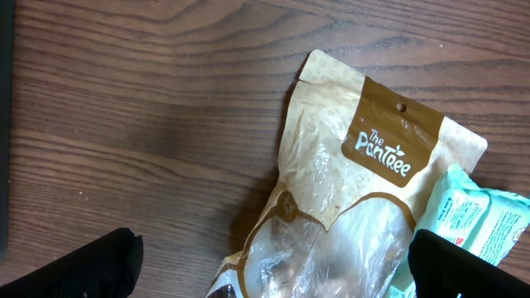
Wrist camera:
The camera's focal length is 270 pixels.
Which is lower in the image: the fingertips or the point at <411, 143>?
the fingertips

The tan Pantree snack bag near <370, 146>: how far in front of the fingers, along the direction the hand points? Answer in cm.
9.4

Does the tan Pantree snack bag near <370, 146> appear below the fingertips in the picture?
no

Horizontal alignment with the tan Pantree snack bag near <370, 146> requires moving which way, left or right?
right

